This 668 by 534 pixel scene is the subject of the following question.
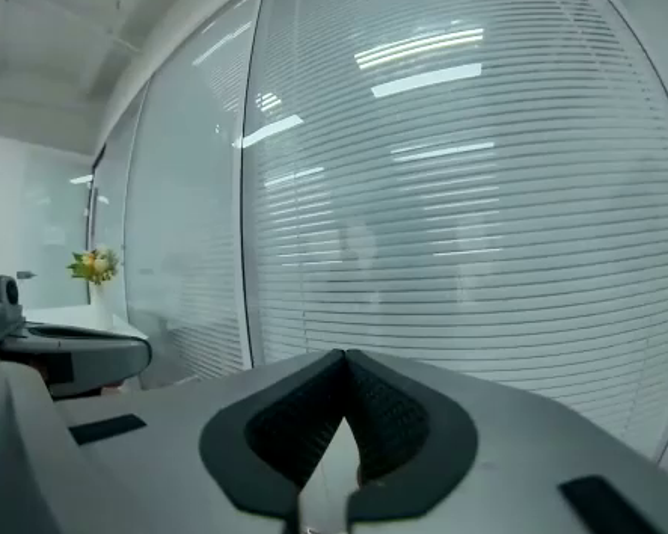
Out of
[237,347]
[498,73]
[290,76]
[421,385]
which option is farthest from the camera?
[237,347]

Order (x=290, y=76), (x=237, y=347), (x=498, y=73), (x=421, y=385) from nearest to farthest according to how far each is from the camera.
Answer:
1. (x=421, y=385)
2. (x=498, y=73)
3. (x=290, y=76)
4. (x=237, y=347)

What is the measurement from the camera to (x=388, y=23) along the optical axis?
11.60 inches

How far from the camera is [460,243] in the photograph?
317mm

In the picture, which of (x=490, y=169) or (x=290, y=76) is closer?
(x=490, y=169)

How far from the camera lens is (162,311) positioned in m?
0.74

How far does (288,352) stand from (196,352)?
1.209ft

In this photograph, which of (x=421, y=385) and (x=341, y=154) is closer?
(x=421, y=385)

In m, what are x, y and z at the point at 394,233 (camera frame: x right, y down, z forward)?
(0.099, -0.055, 0.361)

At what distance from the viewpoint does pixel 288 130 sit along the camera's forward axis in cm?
42.7

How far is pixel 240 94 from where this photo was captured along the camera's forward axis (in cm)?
47.5

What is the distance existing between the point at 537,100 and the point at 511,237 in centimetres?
23.5

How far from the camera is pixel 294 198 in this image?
438 mm

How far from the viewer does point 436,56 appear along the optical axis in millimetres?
273

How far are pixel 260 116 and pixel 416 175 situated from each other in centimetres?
39.7

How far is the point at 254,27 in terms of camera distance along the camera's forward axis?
438 mm

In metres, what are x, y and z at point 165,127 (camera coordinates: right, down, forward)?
(-0.653, -0.492, 0.659)

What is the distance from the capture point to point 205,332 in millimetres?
620

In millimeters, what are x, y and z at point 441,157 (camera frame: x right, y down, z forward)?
(169, -170, 308)

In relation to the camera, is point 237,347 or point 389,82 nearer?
point 389,82

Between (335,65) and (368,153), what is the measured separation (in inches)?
8.80

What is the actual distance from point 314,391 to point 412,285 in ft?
1.01

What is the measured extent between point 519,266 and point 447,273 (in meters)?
0.11
